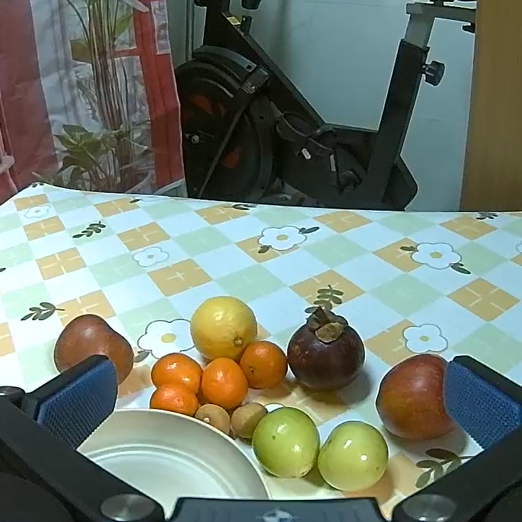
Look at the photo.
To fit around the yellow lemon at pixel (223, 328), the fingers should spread 0.056 metres.
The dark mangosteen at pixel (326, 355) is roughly 0.059 metres across.
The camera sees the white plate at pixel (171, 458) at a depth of 0.339 metres.
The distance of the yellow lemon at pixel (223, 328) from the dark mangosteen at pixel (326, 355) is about 0.086 metres.
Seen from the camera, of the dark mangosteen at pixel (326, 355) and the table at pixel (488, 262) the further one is the table.
